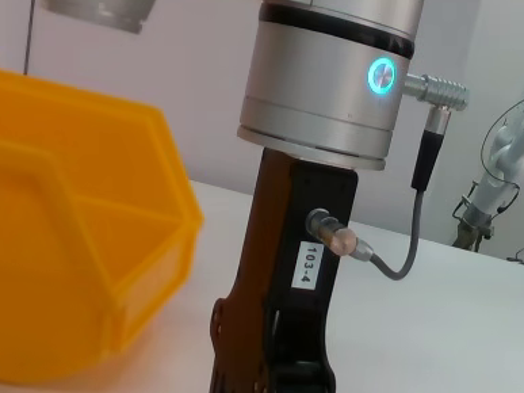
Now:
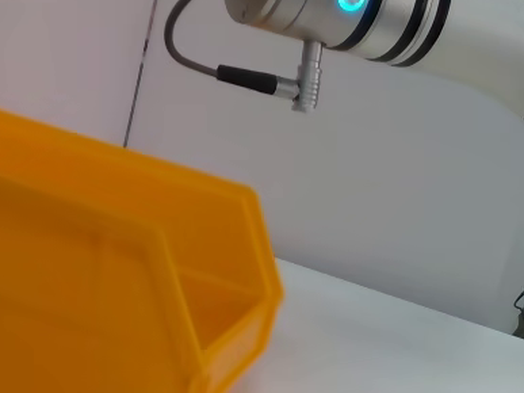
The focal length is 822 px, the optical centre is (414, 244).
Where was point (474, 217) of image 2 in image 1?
[402, 128]
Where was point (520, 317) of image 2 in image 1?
[459, 227]
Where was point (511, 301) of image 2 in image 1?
[449, 212]
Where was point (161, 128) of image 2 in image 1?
[62, 50]
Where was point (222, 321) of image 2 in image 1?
[140, 251]
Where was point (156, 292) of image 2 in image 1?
[56, 224]
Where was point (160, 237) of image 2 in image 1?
[53, 165]
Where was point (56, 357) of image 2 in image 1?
out of view
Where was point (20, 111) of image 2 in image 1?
out of view
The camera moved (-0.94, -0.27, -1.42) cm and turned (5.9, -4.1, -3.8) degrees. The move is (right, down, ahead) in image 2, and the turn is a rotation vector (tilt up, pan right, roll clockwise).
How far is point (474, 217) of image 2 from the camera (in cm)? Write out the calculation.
In image 1: (402, 128)
Lens distortion: small
Without the rotation = (402, 128) rotated by (-5.9, 4.1, 3.8) degrees = (466, 215)
Disparity in x = 466 - 474 = -8 px, too small to triangulate
Estimated depth ≈ 81.2 cm
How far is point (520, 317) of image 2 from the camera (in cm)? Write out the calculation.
In image 1: (459, 227)
Lens distortion: small
Without the rotation = (459, 227) rotated by (-5.9, 4.1, 3.8) degrees = (517, 317)
Disparity in x = 517 - 520 = -3 px, too small to triangulate
Estimated depth ≈ 204.3 cm
